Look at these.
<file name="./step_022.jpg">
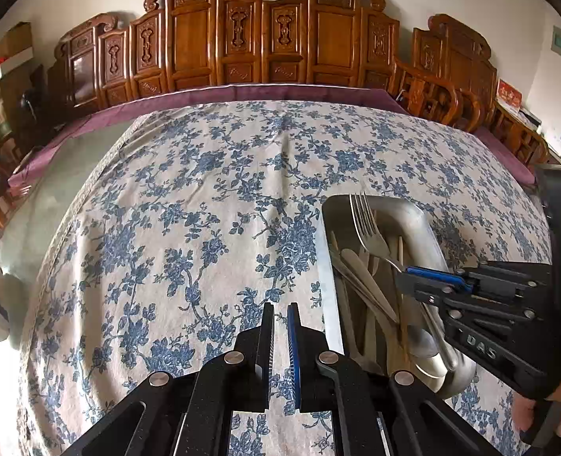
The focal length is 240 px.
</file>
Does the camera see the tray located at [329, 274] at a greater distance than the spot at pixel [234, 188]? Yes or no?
No

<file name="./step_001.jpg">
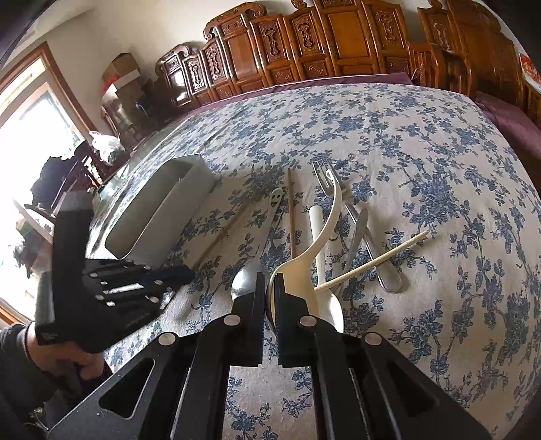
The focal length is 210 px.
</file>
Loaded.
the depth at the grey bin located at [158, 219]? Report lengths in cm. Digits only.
25.0

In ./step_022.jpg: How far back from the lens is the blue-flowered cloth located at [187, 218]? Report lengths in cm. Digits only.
29.4

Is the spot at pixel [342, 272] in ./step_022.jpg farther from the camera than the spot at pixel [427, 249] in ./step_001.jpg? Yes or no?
Yes

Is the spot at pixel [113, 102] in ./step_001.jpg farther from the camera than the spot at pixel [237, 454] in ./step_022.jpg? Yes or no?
Yes

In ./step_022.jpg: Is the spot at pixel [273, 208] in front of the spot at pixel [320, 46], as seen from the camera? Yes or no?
Yes

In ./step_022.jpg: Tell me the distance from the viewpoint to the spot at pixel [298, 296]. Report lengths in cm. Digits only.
23.0

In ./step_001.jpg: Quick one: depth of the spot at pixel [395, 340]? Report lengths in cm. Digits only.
12.3

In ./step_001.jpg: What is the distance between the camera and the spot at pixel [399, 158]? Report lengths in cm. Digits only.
23.2

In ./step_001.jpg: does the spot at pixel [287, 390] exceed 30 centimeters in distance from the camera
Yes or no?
No

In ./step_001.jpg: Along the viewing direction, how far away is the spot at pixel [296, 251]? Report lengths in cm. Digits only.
20.6

